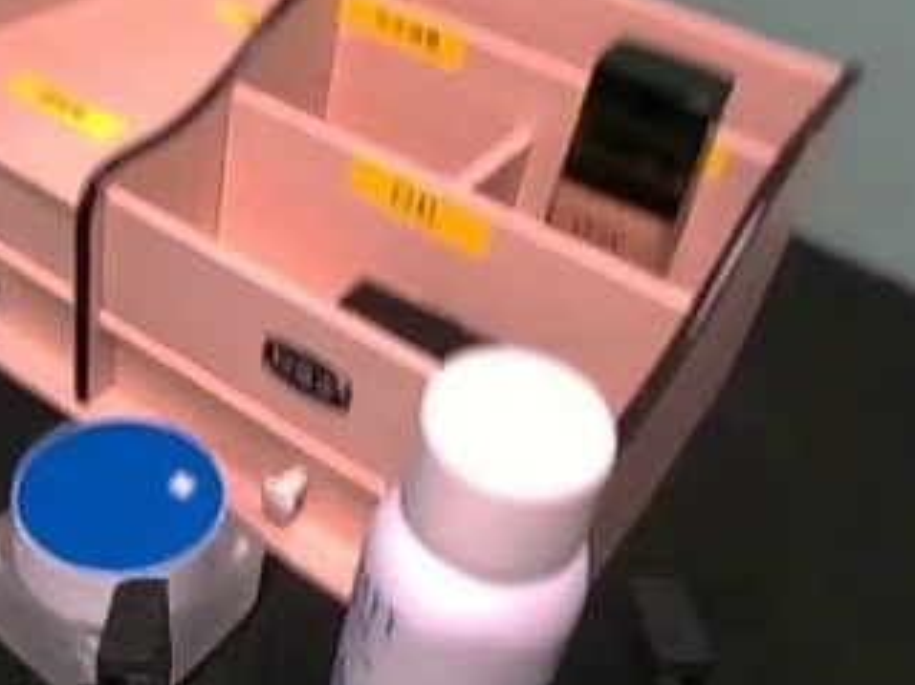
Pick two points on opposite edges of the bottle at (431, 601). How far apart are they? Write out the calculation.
True size ≈ 4.0 cm
Endpoints: (356, 583), (568, 635)
Apparent size = sqrt((568 - 356)^2 + (635 - 583)^2) = 218 px
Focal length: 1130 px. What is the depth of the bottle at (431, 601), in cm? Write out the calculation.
Distance = focal length * true size / apparent size = 1130 * 4.0 / 218 = 20.7 cm
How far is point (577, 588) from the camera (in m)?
0.207
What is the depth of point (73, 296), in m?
0.360
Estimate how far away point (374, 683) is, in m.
0.222
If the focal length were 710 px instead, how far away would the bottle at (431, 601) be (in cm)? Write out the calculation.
Distance = focal length * true size / apparent size = 710 * 4.0 / 218 = 13.0 cm
